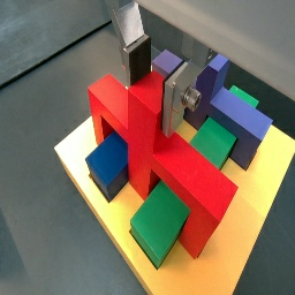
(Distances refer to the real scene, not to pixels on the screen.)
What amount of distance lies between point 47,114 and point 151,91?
280 mm

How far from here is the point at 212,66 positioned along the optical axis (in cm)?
19.0

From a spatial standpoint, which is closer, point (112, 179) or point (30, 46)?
point (112, 179)

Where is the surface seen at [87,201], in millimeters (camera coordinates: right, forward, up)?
(-73, 229, -51)

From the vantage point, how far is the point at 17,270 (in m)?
0.22

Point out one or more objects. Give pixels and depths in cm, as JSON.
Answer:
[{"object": "board", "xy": [259, 196], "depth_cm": 20.4}]

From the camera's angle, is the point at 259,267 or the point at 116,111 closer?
the point at 116,111

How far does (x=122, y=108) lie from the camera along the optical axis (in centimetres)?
17.4

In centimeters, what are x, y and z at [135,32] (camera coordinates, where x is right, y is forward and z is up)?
(-0.6, 12.6, 6.1)

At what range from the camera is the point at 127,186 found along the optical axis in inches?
8.32

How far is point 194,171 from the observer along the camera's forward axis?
136 millimetres

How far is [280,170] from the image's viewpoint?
21.9cm

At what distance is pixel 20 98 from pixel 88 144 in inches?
8.81

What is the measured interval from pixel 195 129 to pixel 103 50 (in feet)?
0.97

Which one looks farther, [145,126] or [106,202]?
[106,202]

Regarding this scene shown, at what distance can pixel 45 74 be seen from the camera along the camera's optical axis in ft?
1.29

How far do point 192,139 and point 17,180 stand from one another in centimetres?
26.5

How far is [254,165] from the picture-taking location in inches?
8.75
